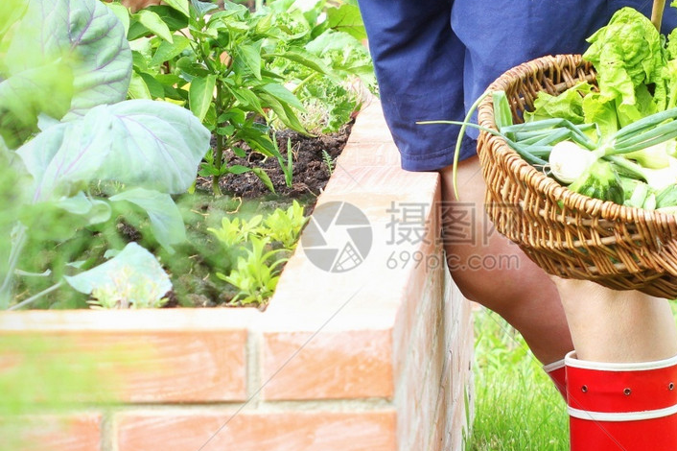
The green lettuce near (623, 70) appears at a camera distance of 5.4 feet.
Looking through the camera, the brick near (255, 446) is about 4.6 feet away.
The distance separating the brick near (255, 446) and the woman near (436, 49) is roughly 2.1 feet.
